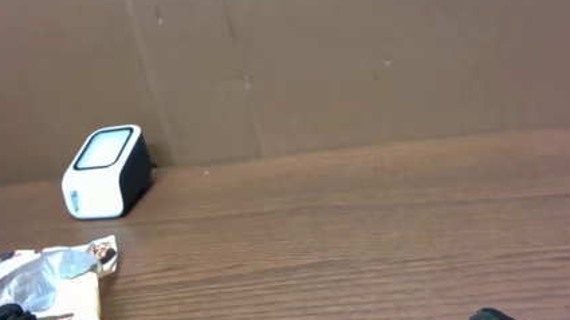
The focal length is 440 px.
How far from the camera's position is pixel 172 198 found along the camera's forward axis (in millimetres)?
587

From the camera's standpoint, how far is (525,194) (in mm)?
447

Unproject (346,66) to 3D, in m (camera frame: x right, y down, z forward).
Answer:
(0.081, -0.124, 0.585)

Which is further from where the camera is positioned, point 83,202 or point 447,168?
point 83,202

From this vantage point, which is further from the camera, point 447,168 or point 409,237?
point 447,168

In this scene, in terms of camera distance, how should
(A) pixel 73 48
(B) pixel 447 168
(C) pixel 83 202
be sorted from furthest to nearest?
(A) pixel 73 48 > (C) pixel 83 202 > (B) pixel 447 168

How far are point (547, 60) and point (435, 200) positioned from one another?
0.240 meters

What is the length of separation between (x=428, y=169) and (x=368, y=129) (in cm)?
11.6

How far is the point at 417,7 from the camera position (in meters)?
0.541

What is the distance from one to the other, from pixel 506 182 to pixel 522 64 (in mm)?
170

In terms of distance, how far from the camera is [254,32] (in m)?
0.585

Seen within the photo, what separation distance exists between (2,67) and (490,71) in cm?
72.4

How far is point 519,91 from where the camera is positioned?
0.565 metres

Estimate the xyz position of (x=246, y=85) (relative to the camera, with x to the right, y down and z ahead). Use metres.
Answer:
(-0.056, -0.106, 0.619)

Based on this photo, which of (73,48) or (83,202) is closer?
(83,202)

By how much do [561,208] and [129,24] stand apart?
567 millimetres

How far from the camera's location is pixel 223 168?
2.118 ft

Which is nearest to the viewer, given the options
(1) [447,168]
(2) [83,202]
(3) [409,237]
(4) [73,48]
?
(3) [409,237]

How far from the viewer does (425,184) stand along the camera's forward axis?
50.1 centimetres

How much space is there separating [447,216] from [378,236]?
72 millimetres

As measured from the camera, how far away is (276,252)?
1.419 ft

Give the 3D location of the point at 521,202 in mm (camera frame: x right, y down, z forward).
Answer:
(230, 42, 437)

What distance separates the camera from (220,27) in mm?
589
